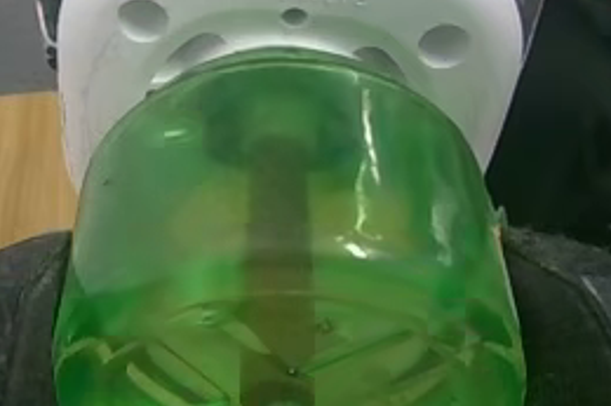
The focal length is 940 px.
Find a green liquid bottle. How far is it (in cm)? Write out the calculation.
Pixel: (287, 336)
Edge pixels: (66, 285), (506, 285)
Span in pixels = 506 − 66 = 440 px
Physical span ≈ 3.7 cm
Distance from the camera = focal length × physical span / span in pixels = 940 × 3.7 / 440 = 7.9 cm
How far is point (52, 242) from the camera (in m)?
0.093
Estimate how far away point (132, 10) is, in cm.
9.9
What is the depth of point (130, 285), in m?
0.075
